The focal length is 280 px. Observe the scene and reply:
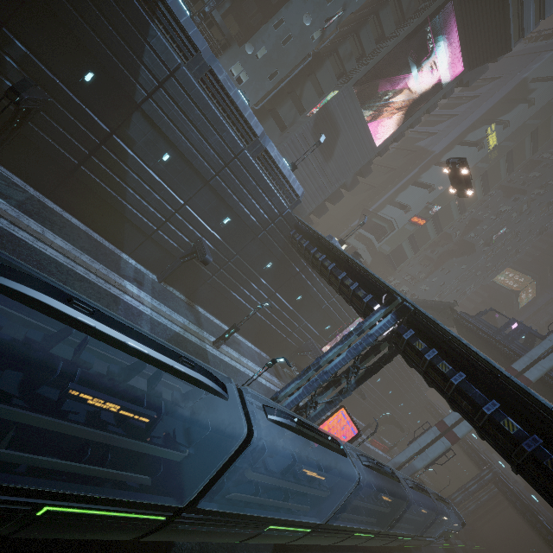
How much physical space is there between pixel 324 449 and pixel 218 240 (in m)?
16.5

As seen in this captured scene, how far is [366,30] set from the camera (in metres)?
31.9

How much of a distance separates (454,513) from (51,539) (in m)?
39.4

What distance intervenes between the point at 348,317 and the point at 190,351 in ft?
68.2

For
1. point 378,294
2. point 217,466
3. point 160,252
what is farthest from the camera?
point 160,252

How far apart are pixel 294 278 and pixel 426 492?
20280 millimetres

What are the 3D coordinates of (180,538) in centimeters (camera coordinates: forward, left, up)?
(908, 316, -861)

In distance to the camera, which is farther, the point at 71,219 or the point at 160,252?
the point at 160,252

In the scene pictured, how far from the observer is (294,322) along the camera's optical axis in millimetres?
30703

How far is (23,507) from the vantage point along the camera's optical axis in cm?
570

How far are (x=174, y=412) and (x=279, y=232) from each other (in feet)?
60.4

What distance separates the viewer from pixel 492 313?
256 feet

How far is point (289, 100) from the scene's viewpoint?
107 feet

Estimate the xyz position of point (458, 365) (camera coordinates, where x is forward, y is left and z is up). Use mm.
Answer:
(11297, -7431, -3654)

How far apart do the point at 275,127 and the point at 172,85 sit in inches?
736

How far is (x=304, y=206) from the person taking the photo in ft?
120

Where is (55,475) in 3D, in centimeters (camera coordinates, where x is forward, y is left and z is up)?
(625, 499, -450)

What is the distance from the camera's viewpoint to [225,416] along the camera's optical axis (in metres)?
8.63

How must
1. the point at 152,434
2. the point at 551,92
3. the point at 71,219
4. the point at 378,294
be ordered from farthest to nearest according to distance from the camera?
1. the point at 551,92
2. the point at 71,219
3. the point at 378,294
4. the point at 152,434

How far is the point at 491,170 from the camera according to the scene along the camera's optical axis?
53.6 m

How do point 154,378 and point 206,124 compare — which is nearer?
point 154,378

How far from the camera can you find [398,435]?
57.4 metres

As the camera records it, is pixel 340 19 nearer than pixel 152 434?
No
